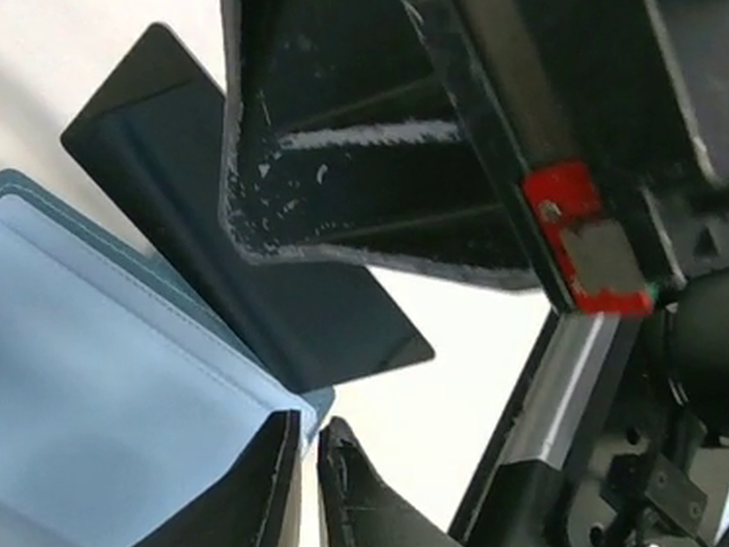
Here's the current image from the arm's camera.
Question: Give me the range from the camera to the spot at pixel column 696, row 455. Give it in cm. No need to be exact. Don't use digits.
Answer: twenty-eight centimetres

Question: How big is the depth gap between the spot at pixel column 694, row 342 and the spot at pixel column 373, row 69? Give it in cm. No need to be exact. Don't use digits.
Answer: seventeen centimetres

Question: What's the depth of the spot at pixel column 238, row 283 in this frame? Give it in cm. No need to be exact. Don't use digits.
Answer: eighteen centimetres

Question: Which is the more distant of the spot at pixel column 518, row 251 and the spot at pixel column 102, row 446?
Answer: the spot at pixel column 102, row 446

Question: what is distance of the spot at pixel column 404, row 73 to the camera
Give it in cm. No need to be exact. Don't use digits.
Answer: eleven centimetres

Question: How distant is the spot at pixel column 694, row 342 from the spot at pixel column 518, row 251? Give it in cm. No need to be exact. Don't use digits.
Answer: twenty centimetres

